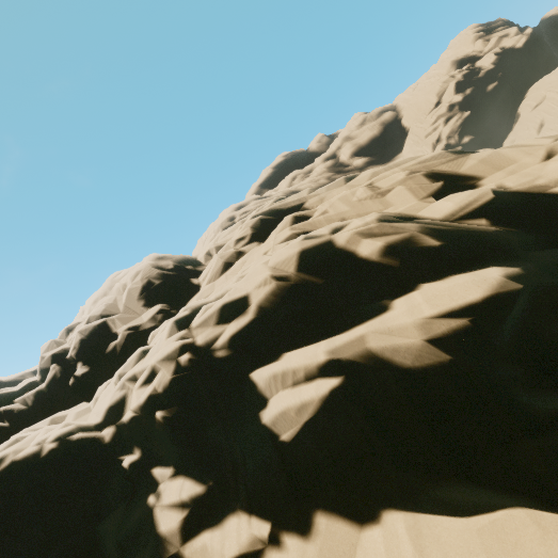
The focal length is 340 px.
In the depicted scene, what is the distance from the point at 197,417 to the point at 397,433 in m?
4.91

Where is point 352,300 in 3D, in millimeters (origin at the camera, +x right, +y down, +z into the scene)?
(1763, 497, 8477)

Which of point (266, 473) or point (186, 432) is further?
point (186, 432)

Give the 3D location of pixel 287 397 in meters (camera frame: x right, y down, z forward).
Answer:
(0.15, 2.38, 7.08)

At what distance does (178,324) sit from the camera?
10574mm

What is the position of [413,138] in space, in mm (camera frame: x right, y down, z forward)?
(26421, -28048, 67870)

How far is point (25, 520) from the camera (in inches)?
352

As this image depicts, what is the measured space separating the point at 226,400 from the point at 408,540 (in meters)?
4.74

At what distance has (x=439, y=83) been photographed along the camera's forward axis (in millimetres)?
65381

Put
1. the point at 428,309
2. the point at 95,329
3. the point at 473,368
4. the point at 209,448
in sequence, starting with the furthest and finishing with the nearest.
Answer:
the point at 95,329
the point at 209,448
the point at 428,309
the point at 473,368

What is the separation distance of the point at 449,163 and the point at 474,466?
1083 cm

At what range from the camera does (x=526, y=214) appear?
28.9 feet

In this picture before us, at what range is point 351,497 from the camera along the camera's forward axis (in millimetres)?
6372

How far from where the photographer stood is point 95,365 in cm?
1539

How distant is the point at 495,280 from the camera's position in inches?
244

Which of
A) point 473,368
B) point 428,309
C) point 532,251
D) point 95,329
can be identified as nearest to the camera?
point 473,368

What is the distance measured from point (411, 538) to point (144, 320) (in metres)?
13.9

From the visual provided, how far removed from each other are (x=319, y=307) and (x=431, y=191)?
631 centimetres

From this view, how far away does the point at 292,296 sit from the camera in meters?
8.65

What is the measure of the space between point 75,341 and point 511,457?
1755 centimetres

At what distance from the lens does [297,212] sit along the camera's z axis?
15903 mm

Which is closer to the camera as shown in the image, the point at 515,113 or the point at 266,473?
the point at 266,473

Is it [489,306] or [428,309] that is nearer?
[489,306]
